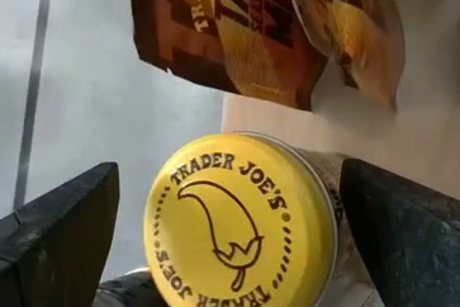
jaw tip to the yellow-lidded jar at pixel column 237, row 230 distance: 0.8 inches
